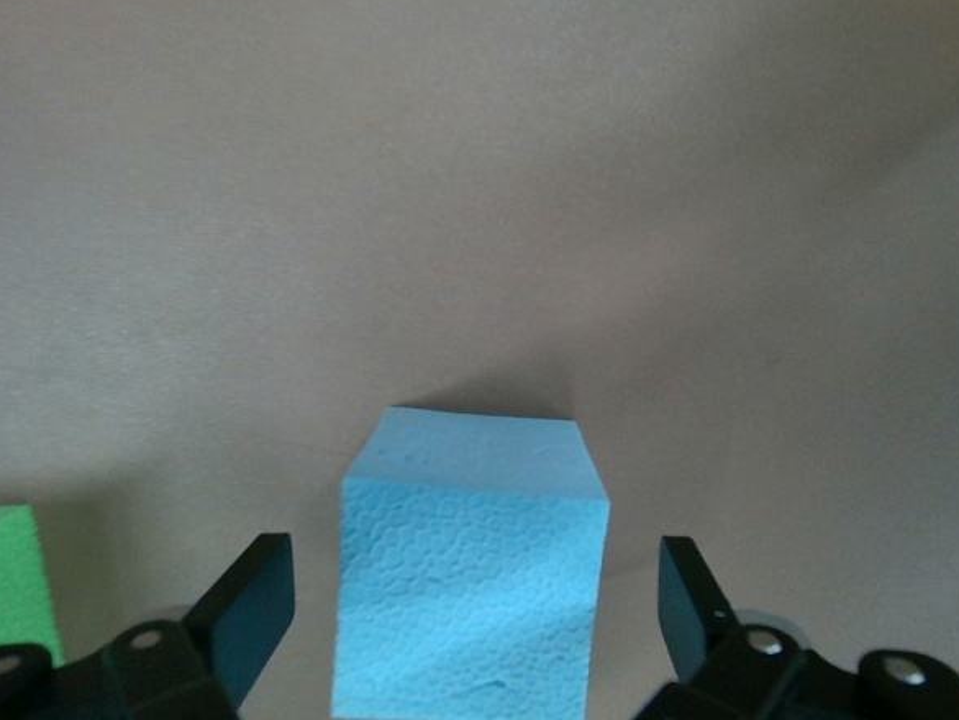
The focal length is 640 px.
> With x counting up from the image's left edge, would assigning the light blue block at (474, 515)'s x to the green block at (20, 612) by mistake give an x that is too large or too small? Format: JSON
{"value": "too large"}
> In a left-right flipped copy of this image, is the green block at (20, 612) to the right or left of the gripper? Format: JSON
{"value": "right"}
